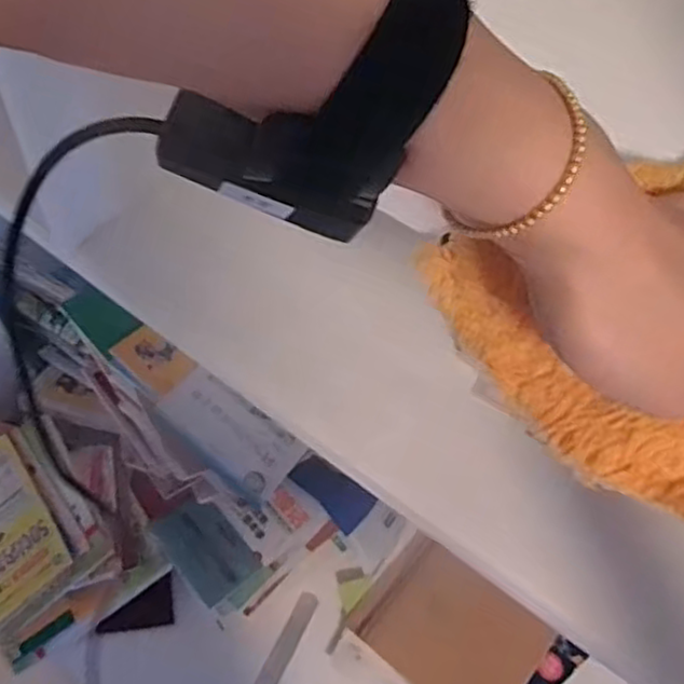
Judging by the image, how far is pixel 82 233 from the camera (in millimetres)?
573

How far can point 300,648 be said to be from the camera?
1011mm

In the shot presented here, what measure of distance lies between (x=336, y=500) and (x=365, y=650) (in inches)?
7.89

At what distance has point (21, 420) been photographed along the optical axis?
110.3 centimetres

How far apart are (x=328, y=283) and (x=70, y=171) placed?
221mm

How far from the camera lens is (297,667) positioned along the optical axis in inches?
39.44

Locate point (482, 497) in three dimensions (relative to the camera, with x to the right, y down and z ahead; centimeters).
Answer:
(9.2, 10.2, 50.3)

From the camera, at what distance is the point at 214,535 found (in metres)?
1.009

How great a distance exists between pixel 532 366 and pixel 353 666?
0.849m

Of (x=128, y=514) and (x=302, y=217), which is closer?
(x=302, y=217)

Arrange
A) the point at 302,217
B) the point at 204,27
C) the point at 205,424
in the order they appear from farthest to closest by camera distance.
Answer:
the point at 205,424, the point at 302,217, the point at 204,27

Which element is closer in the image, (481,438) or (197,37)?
(197,37)

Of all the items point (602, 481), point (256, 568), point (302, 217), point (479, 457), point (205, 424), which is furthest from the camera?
point (256, 568)

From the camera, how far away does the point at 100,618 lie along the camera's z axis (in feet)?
3.269

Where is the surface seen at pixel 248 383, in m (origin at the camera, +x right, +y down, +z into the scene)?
(-0.070, 0.031, 0.548)

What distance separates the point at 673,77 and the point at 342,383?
0.945ft

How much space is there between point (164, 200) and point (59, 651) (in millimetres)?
693

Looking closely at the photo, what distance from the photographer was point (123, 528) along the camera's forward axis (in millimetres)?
995

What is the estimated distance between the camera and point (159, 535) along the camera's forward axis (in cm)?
100.4

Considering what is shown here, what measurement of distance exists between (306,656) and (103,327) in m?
0.515

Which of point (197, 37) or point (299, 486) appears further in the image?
point (299, 486)

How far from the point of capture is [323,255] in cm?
55.3

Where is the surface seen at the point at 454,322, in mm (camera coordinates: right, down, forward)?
(43, -8, 290)
